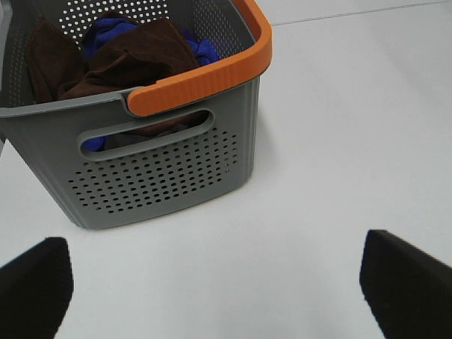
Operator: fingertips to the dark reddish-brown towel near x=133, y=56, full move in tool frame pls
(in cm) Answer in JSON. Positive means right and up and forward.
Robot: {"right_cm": -9.4, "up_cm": 3.4, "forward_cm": 37.2}
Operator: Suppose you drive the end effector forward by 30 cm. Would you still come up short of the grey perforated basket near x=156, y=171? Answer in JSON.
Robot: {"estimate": false}
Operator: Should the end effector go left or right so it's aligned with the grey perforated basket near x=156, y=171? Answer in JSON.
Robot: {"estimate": "left"}
